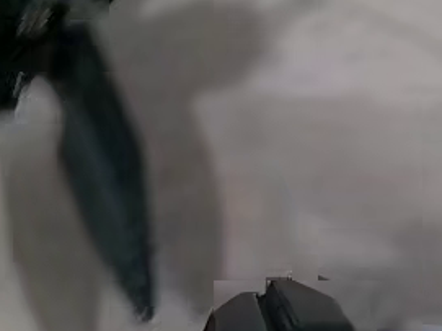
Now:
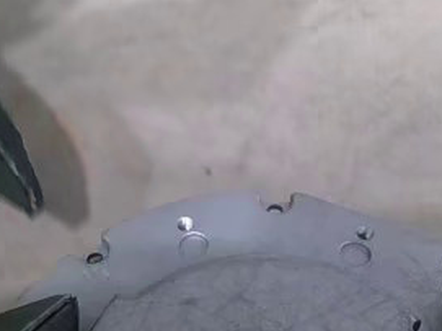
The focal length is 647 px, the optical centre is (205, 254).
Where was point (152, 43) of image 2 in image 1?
[334, 138]
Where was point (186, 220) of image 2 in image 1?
moved
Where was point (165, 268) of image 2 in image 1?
out of view
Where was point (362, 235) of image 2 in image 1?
out of view
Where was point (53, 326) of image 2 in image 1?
on the gripper
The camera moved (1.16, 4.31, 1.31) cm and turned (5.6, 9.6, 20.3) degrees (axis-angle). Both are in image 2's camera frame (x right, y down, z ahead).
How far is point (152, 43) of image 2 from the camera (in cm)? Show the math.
In image 1: (334, 138)
Lens distortion: small
Without the rotation = (334, 138) rotated by (-5.6, -9.6, -20.3) degrees = (189, 185)
Shift in y = 185 - 43 = 142 px
Pixels from centre = 185 - 254 = -69 px
Depth = (focal length · move down - pixels from centre · move ahead) / shift = (647 · 4.31 - (-69) · 1.31) / 142 = (2788.57 - (-90.39)) / 142 = 2878.96 / 142 = 20.3 cm
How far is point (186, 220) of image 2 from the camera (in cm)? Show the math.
In image 1: it moved, so can't triangulate
Depth by eye ≈ 11.7 cm
